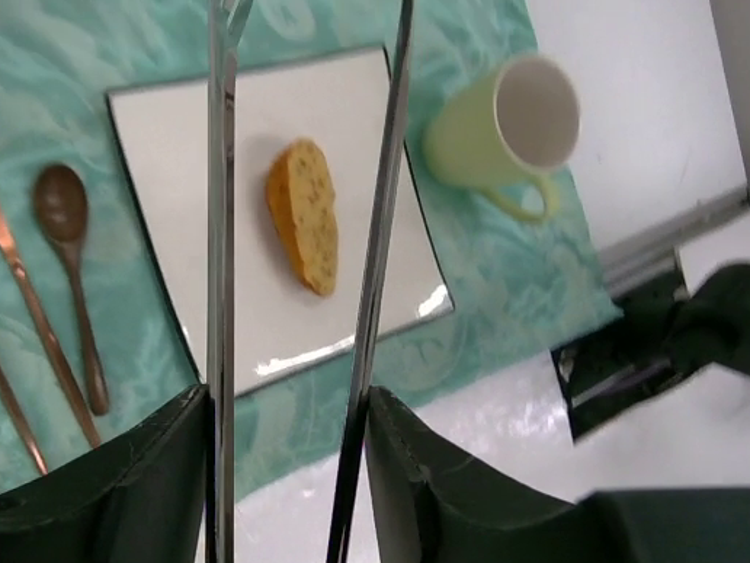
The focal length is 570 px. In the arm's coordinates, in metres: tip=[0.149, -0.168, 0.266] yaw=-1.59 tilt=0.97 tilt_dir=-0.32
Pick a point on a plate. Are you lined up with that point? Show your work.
Plate: pixel (330, 99)
Where the gripper would land, going straight down: (153, 364)
Gap right in the image ≈ 0.126 m
Gap up in the image ≈ 0.194 m
Image right, in the arm's axes = (cos(yaw), sin(yaw)) = (cos(-1.59), sin(-1.59)) = (-0.019, -1.000)
Image up, in the arm's axes = (-sin(yaw), cos(yaw)) = (1.000, -0.019)
Move = gap right × image right + gap up × image up = 0.126 × (-0.019, -1.000) + 0.194 × (1.000, -0.019) = (0.192, -0.130) m
New position = tip + move = (0.149, -0.168) + (0.192, -0.130) = (0.341, -0.298) m
Distance to move = √(0.192² + (-0.130)²) = 0.232 m
Lined up (within 0.02 m)? 0.232 ≥ 0.02, so no
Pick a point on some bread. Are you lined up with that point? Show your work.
Bread: pixel (298, 186)
Where the gripper would land, going straight down: (153, 364)
Gap right in the image ≈ 0.090 m
Gap up in the image ≈ 0.119 m
Image right, in the arm's axes = (cos(yaw), sin(yaw)) = (cos(-1.59), sin(-1.59)) = (-0.019, -1.000)
Image up, in the arm's axes = (-sin(yaw), cos(yaw)) = (1.000, -0.019)
Move = gap right × image right + gap up × image up = 0.090 × (-0.019, -1.000) + 0.119 × (1.000, -0.019) = (0.117, -0.092) m
New position = tip + move = (0.149, -0.168) + (0.117, -0.092) = (0.266, -0.260) m
Distance to move = √(0.117² + (-0.092)²) = 0.149 m
Lined up (within 0.02 m)? 0.149 ≥ 0.02, so no
